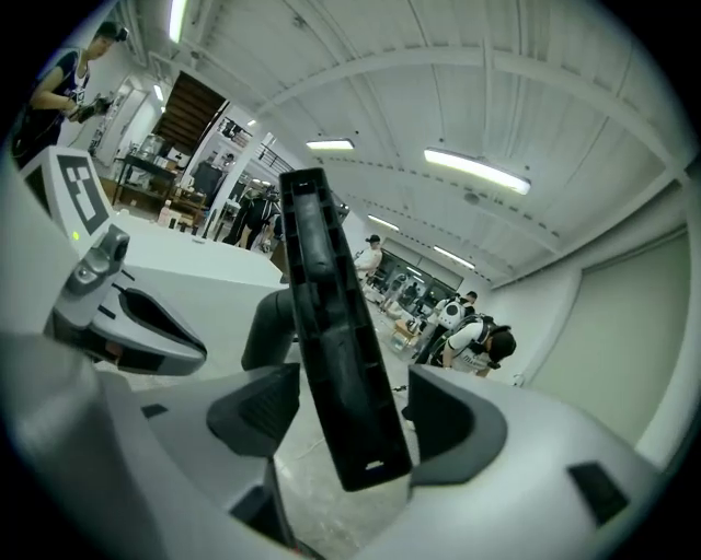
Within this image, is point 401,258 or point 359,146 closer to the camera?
point 359,146

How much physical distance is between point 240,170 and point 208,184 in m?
0.814

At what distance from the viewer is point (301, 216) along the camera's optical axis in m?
0.139

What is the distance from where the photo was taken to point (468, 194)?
175.7cm

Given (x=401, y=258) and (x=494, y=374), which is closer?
(x=494, y=374)

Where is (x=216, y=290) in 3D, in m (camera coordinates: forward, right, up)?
(0.854, -0.835, -0.054)

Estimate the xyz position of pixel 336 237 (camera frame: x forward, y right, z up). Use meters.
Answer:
(0.136, -0.013, 0.037)

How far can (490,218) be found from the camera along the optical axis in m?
2.278

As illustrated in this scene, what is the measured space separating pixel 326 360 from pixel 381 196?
15.796ft

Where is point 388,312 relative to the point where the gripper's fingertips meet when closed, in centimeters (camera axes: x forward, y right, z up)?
(506.0, 117.5, -93.0)

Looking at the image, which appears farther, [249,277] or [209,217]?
[209,217]

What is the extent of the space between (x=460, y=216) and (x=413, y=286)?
8.165 ft

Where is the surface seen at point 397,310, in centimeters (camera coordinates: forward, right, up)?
(510.2, 143.7, -90.6)

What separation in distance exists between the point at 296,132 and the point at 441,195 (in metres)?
3.360

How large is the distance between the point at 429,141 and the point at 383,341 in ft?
10.900

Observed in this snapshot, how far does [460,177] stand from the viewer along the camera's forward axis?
193.4cm

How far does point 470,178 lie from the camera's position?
181.7 centimetres

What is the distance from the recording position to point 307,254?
125 mm

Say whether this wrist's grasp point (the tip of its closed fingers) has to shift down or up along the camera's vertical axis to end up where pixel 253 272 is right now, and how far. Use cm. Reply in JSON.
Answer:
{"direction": "up", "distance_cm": 12.4}

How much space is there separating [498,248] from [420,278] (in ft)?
7.561

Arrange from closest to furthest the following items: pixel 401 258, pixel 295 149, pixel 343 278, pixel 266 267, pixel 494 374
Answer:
pixel 343 278 < pixel 266 267 < pixel 494 374 < pixel 295 149 < pixel 401 258

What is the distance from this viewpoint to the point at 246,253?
156.3cm

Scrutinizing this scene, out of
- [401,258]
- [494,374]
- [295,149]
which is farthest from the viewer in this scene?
[401,258]

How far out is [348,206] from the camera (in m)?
4.722

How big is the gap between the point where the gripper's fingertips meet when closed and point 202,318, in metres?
1.214

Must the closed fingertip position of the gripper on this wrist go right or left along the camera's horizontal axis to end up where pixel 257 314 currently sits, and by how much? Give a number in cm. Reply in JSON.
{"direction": "left", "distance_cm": 6.6}

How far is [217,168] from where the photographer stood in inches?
105.16
